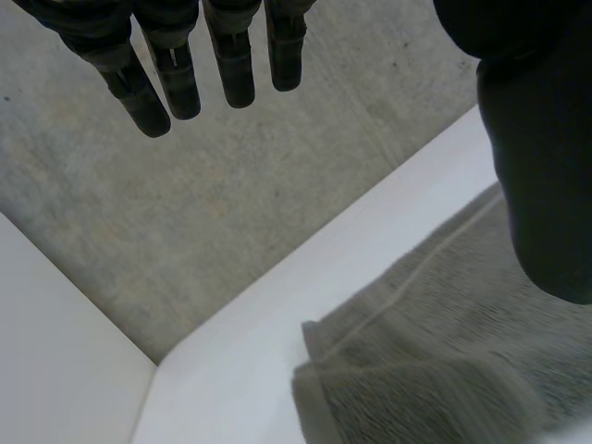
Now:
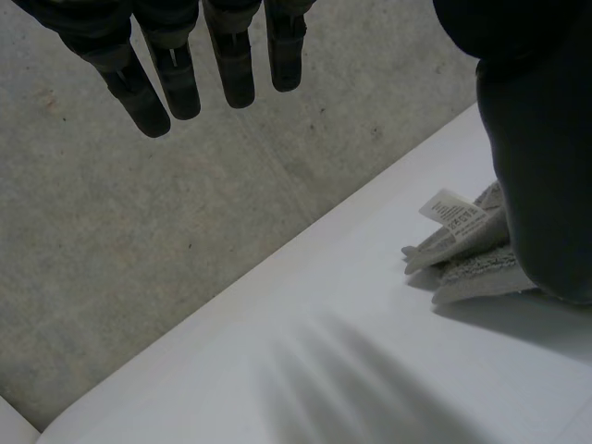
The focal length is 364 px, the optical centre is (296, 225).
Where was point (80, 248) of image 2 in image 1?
[176, 199]
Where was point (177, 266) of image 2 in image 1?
[265, 214]
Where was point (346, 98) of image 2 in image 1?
[431, 29]
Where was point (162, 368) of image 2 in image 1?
[265, 307]
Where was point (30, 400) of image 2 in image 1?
[145, 337]
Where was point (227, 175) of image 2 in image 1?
[309, 120]
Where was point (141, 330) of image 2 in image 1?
[235, 276]
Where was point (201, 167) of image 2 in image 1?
[284, 114]
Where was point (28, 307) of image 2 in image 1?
[136, 255]
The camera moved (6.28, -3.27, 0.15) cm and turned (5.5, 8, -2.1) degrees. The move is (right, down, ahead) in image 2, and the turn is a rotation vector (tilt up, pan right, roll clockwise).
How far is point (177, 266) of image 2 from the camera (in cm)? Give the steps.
In image 1: (265, 214)
Lens distortion: small
Corrected for the turn = (265, 214) rotated by (-5.5, -8, 2.1) degrees = (213, 247)
Disparity in x = 213 - 177 = 36 px
Pixels from centre = 213 - 296 = -83 px
Depth = (focal length × move right - pixels from centre × move ahead) / disparity = (364 × 6.28 - (-83) × 0.15) / 36 = (2285.92 - (-12.45)) / 36 = 2298.37 / 36 = 63.8 cm
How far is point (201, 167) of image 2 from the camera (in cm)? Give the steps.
In image 1: (284, 114)
Lens distortion: small
Corrected for the turn = (284, 114) rotated by (-5.5, -8, 2.1) degrees = (237, 149)
Disparity in x = 237 - 201 = 36 px
Pixels from centre = 237 - 296 = -59 px
Depth = (focal length × move right - pixels from centre × move ahead) / disparity = (364 × 6.28 - (-59) × 0.15) / 36 = (2285.92 - (-8.85)) / 36 = 2294.77 / 36 = 63.7 cm
